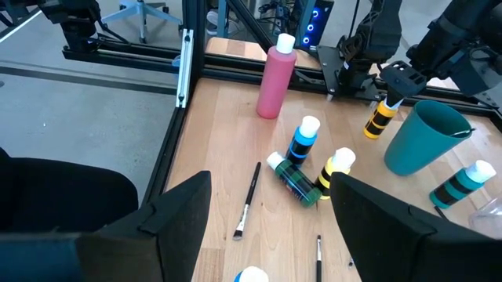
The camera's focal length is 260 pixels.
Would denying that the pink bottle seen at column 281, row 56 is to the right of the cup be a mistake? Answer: no
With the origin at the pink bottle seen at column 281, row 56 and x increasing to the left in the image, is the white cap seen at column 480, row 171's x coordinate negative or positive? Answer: negative
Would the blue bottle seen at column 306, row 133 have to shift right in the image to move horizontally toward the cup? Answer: yes
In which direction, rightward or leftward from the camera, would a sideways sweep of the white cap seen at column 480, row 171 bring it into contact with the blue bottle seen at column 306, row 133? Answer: leftward
